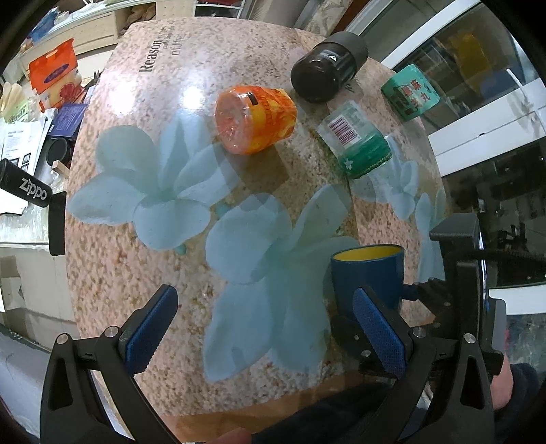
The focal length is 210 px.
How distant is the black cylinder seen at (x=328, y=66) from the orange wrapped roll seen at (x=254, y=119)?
13.8 cm
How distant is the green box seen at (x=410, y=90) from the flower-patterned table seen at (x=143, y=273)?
49.4 cm
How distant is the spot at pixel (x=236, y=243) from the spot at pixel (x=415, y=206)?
30.6 cm
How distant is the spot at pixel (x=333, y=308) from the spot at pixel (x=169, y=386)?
19.8 cm
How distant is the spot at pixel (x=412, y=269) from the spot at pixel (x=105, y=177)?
42.2 cm
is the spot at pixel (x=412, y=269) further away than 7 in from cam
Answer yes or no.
yes
